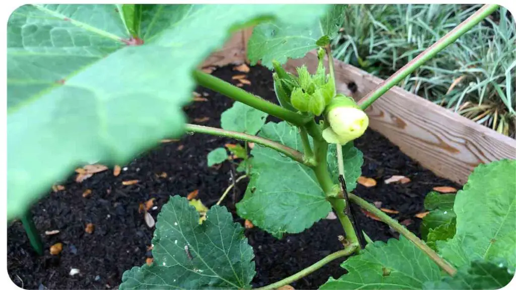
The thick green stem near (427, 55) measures 0.008 m across.
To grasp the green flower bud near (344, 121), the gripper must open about 0.034 m.
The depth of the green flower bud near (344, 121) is 0.486 m.
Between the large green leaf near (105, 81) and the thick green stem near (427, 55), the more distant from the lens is the thick green stem.
